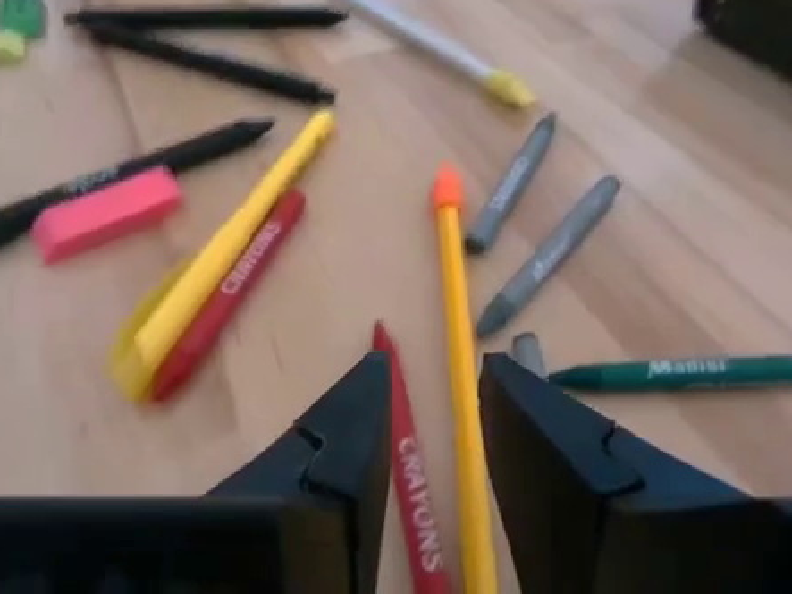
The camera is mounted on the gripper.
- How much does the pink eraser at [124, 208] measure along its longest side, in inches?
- Roughly 2.0in.
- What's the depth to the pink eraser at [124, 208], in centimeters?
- Roughly 20.1cm.
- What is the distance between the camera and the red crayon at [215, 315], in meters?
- That's 0.171m.
